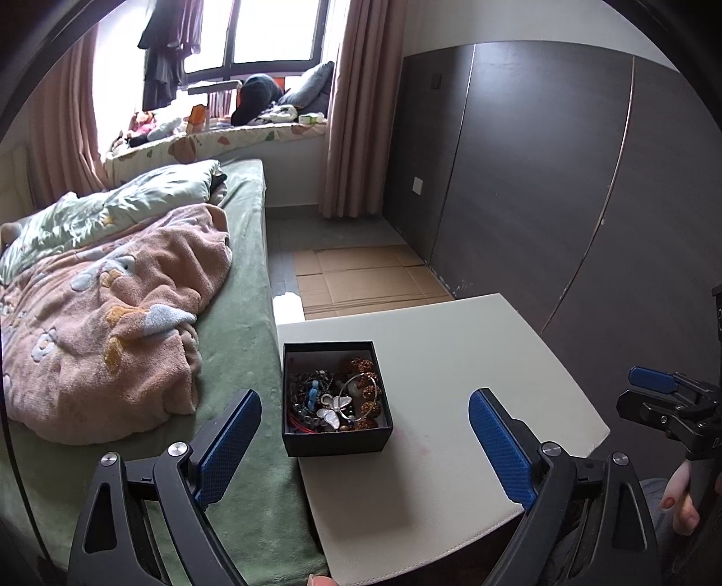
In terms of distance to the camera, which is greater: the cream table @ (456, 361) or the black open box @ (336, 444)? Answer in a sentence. Of the cream table @ (456, 361) and the black open box @ (336, 444), the one with the larger depth is the cream table.
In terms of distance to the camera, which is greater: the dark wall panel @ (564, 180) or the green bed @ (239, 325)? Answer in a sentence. Of the dark wall panel @ (564, 180) and the green bed @ (239, 325), the one with the larger depth is the dark wall panel.
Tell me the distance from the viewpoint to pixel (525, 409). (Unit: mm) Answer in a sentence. The depth of pixel (525, 409) is 331 mm.
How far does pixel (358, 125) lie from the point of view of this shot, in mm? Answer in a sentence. Pixel (358, 125) lies at roughly 1341 mm from the camera.
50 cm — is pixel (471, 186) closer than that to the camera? no
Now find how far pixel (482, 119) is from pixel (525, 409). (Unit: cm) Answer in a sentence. The vector from pixel (525, 409) to pixel (482, 119) has a length of 107.3 cm.
